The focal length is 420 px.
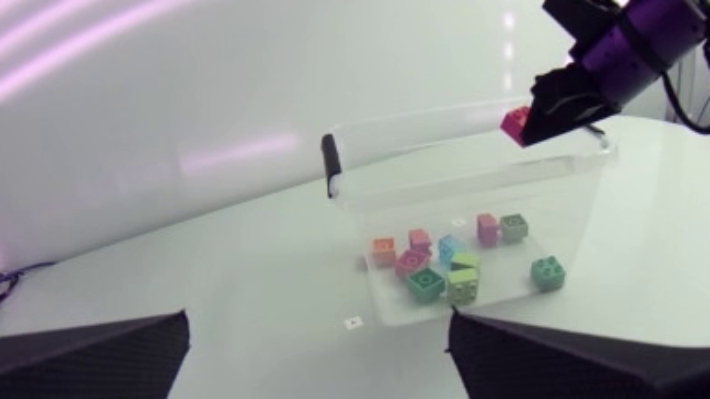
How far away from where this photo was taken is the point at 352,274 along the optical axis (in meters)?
0.52

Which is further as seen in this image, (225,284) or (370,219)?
(225,284)

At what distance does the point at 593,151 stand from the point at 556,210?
7.2 cm

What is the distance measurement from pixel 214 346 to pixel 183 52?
46.3 centimetres

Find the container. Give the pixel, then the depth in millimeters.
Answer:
(462, 144), 507 millimeters

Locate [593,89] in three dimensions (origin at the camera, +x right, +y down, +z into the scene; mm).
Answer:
(178, -83, 267)

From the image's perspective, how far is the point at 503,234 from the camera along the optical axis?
0.39m

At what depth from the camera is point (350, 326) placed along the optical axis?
44.3 cm

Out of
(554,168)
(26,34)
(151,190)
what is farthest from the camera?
(151,190)

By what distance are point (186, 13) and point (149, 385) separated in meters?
0.66

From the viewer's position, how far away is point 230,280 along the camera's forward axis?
0.54 meters

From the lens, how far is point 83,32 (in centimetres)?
52.9

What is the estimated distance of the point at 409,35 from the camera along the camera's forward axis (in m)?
0.74

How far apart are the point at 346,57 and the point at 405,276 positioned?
46.2 centimetres

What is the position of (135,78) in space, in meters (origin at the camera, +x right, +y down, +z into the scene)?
(-0.355, -0.204, 0.595)

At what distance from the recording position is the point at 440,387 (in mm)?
357

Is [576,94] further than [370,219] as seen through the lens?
No

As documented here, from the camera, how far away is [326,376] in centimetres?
38.6
